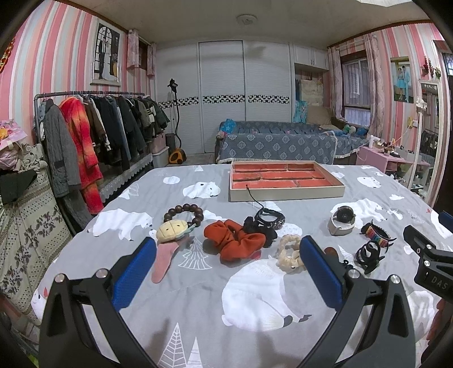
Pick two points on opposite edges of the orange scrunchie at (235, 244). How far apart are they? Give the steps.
Real size: about 8.8 cm
Edges: (204, 230), (254, 252)
Size in the image = sqrt((254 - 204)^2 + (252 - 230)^2) = 55 px
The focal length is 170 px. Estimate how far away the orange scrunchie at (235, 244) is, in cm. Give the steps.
Distance = focal length * real size / size in the image = 170 * 8.8 / 55 = 27.2 cm
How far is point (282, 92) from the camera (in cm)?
322.9
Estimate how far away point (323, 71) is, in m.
2.978
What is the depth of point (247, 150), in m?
1.730
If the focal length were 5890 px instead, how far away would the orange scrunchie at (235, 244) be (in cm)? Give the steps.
Distance = focal length * real size / size in the image = 5890 * 8.8 / 55 = 942.4 cm
